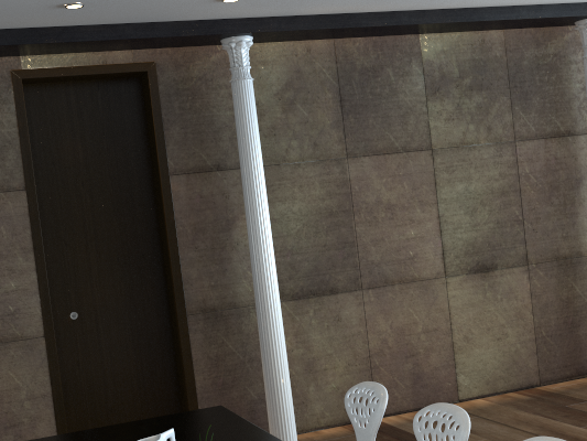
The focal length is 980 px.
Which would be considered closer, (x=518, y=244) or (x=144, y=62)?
(x=144, y=62)

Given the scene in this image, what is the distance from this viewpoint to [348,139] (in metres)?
7.41

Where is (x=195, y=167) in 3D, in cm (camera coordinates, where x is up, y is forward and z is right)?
(38, 701, -70)

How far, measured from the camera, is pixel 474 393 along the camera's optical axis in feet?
25.3

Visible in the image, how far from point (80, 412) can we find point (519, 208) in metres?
3.77

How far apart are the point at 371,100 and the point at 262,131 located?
35.9 inches

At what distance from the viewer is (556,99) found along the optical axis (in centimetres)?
802

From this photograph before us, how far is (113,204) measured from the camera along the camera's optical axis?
705 centimetres

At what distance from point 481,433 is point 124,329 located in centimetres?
263

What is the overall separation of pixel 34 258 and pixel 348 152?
2.43 meters

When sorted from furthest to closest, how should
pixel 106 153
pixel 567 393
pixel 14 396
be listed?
pixel 567 393, pixel 106 153, pixel 14 396

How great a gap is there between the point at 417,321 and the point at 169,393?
1.99m

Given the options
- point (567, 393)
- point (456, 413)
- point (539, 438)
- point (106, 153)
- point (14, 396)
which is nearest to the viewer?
point (539, 438)

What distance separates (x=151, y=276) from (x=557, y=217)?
11.0ft

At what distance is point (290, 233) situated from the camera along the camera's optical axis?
7.23m

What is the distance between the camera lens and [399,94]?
7559mm

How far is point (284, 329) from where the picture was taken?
7.20 metres

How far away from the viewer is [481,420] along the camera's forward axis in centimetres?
698

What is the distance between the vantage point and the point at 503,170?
25.8ft

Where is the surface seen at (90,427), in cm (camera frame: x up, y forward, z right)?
(-148, 695, -145)

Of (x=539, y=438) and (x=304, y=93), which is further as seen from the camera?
(x=304, y=93)

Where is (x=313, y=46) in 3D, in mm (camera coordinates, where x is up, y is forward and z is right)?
(1290, 7335, 148)

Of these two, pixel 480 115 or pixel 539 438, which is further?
pixel 480 115
